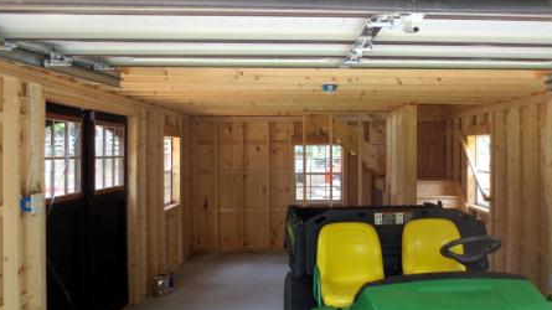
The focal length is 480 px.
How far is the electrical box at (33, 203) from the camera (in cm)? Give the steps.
Edges: (20, 203), (44, 203)
True size ≈ 16.7 cm
Size in the image = 44 - 20 = 24 px
Distance = focal length · true size / size in the image = 480 · 16.7 / 24 = 334.0 cm
